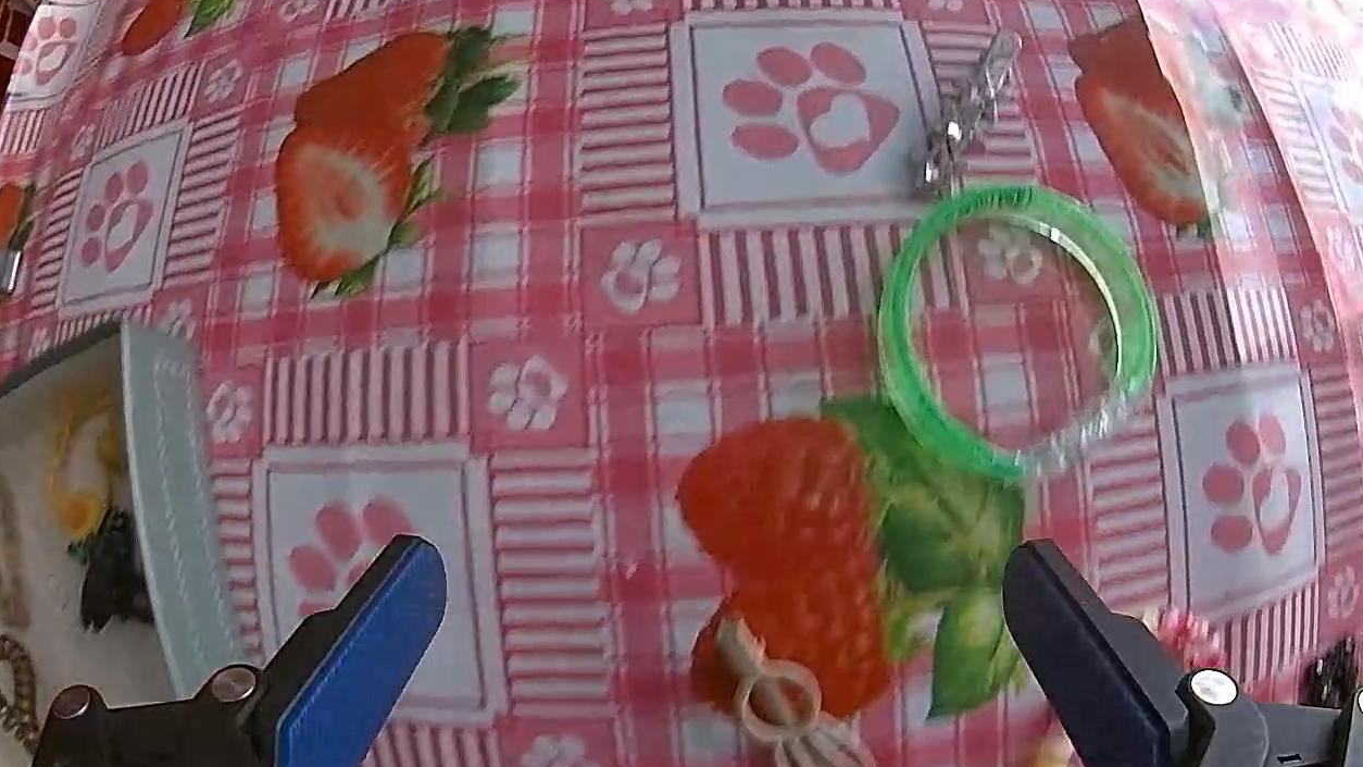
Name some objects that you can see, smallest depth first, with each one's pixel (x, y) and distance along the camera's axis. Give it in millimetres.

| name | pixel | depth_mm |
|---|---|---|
| green bracelet | [1058, 218] | 171 |
| silver hair clip | [937, 172] | 172 |

